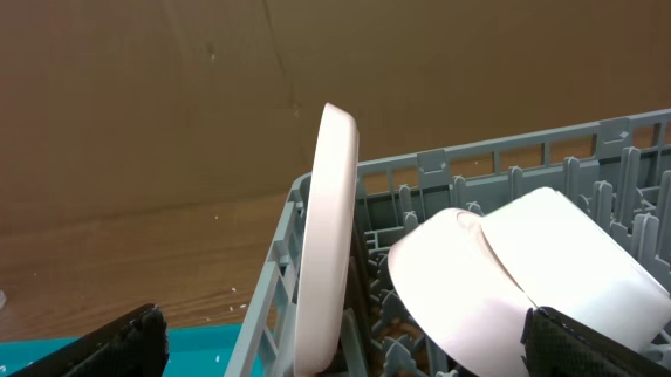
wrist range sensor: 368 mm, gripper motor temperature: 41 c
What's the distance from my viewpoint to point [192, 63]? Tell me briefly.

The camera is 58.5 cm from point [192, 63].

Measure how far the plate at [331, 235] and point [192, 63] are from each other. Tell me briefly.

They're about 50.2 cm apart.

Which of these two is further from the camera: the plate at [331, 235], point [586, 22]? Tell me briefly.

That's point [586, 22].

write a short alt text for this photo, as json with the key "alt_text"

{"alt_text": "pale dishes in a grey plastic rack on a wooden surface, seen between two black gripper fingers"}

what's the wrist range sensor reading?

the wrist range sensor reads 368 mm.

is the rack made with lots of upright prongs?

yes, it has many upright prongs inside it.

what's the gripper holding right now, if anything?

nothing

